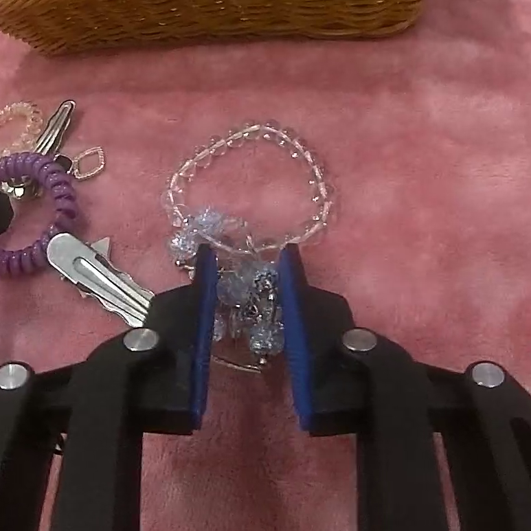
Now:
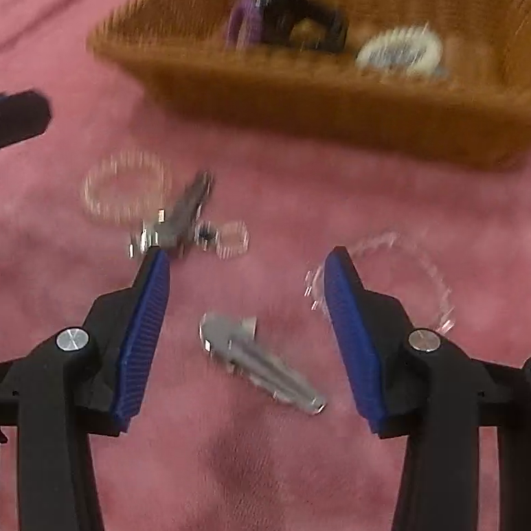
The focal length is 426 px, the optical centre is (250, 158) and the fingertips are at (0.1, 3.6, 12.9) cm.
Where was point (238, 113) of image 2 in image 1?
[109, 41]
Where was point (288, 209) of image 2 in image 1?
[150, 122]
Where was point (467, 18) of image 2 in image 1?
out of view
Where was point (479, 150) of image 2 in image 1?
[358, 16]
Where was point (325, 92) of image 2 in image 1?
out of view
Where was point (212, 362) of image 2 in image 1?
[67, 292]
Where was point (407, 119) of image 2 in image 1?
out of view
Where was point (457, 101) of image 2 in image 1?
out of view
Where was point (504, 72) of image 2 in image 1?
out of view
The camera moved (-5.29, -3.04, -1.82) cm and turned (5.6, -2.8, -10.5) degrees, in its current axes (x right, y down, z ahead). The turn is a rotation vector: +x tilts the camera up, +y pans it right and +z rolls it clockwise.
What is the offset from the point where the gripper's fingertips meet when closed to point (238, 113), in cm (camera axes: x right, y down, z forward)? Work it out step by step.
In image 1: (109, 41)
Lens distortion: too large to triangulate
Estimated depth: about 25.4 cm
Right of the camera = (x - centre x) * depth / focal length = (238 - 250) * 25.4 / 426 = -0.7 cm
Down from the camera = (y - centre y) * depth / focal length = (113 - 158) * 25.4 / 426 = -2.7 cm
Offset = (right, down, depth) - fingertips = (-0.7, -2.7, 25.4) - (0.1, 3.6, 12.9) = (-0.8, -6.3, 12.5) cm
Is that point where the fingertips would close? no
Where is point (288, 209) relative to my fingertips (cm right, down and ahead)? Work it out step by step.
In image 1: (150, 122)
Lens distortion: small
Corrected for the turn = (150, 122) rotated by (-5.6, 2.8, 10.5) degrees = (176, 148)
Shift in x = 176 - 288 = -112 px
Pixels from centre = 176 - 250 = -74 px
Depth = (focal length * move right - pixels from centre * move ahead) / shift = (426 * (-5.29) - (-74) * (-1.82)) / (-112) = (-2253.54 - 134.68) / (-112) = -2388.22 / (-112) = 21.3 cm
Right of the camera = (x - centre x) * depth / focal length = (288 - 250) * 21.3 / 426 = 1.9 cm
Down from the camera = (y - centre y) * depth / focal length = (209 - 158) * 21.3 / 426 = 2.5 cm
Offset = (right, down, depth) - fingertips = (1.9, 2.5, 21.3) - (0.1, 3.6, 12.9) = (1.8, -1.1, 8.4) cm
Is that point where the fingertips would close? no
